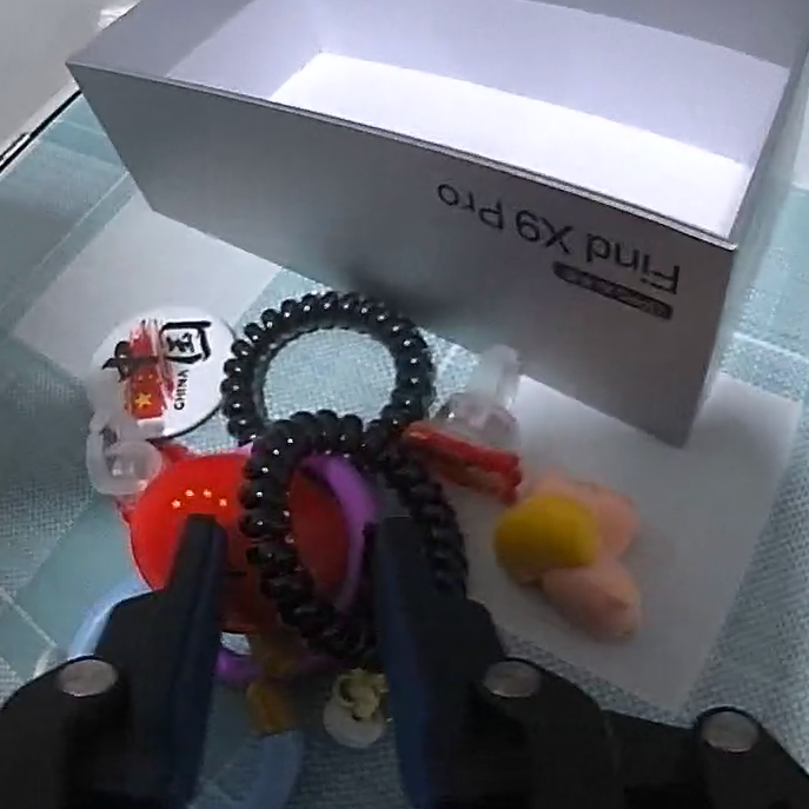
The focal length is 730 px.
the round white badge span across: 1.3 inches
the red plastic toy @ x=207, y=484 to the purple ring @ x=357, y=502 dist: 1.1 inches
